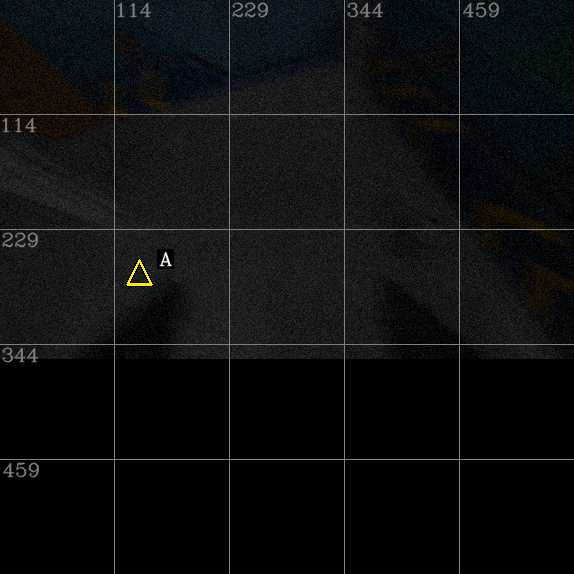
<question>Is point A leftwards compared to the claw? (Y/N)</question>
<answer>Y.</answer>
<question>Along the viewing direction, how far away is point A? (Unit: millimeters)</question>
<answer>288 mm.</answer>
